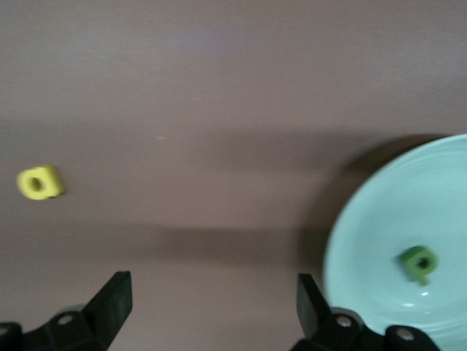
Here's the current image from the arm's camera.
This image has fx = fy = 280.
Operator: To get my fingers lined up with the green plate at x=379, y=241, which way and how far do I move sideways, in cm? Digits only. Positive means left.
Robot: -12.9
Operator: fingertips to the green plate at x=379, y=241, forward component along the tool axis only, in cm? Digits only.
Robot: 6.6
